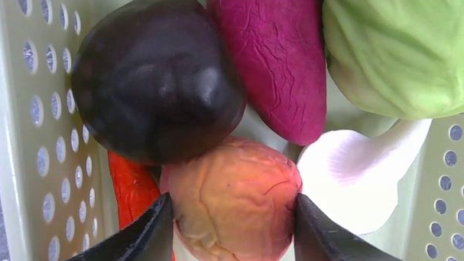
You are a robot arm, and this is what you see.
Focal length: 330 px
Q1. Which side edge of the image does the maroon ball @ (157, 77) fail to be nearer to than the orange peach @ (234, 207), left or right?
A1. right

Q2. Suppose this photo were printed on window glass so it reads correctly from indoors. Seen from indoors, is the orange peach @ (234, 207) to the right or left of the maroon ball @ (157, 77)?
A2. right

